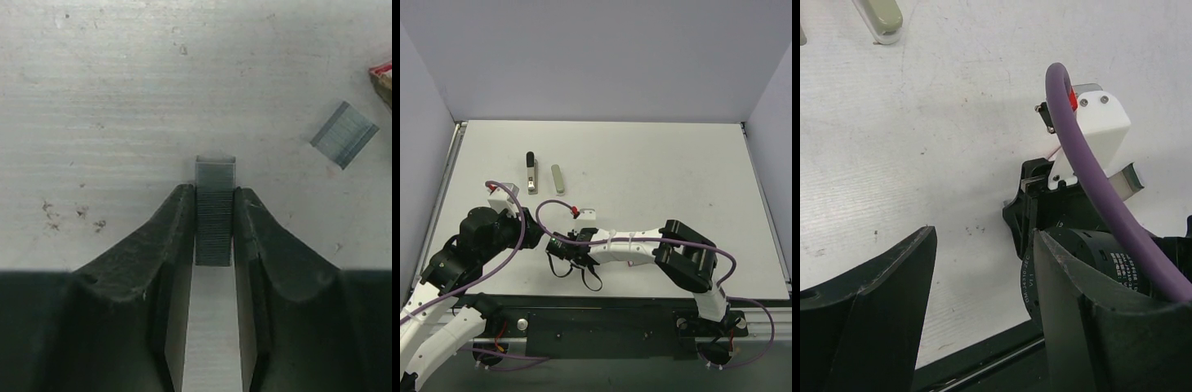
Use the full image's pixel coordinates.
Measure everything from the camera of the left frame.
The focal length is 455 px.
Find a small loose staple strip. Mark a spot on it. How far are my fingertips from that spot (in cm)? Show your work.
Where the fingertips would meet: at (214, 197), depth ≈ 14.9 cm
Small loose staple strip: at (344, 134), depth ≈ 14.4 cm
Forward = object depth − fingertip depth = 14.4 − 14.9 = -0.5 cm
Right of the fingertips ≈ 4.2 cm
Down from the fingertips ≈ -2.1 cm
Distance = √(forward² + right² + down²) = √((-0.5)² + 4.2² + (-2.1)²) = 4.7 cm
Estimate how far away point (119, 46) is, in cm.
13.9
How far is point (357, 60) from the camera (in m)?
0.139
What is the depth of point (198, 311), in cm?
16.1
